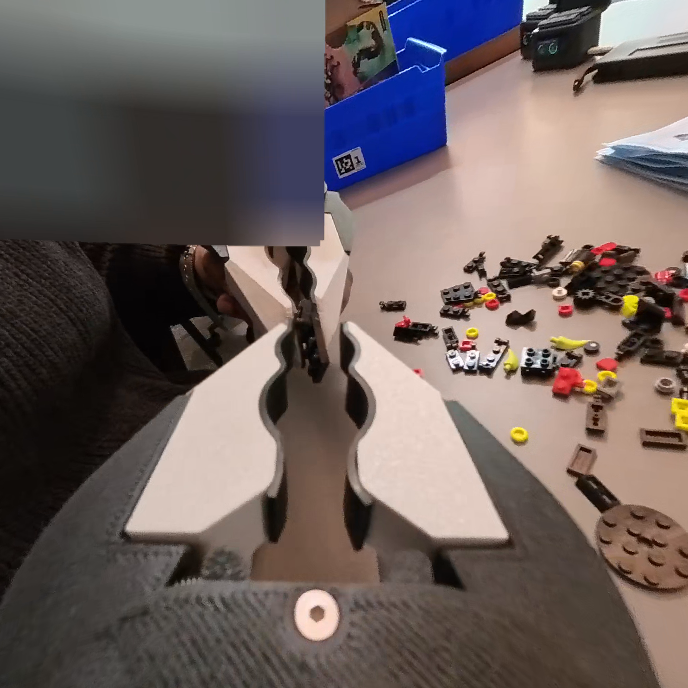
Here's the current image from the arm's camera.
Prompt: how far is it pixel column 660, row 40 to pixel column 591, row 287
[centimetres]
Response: around 41.3 centimeters

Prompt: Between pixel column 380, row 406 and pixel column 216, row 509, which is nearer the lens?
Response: pixel column 216, row 509

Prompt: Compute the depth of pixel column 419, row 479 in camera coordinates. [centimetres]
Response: around 7.3 centimeters

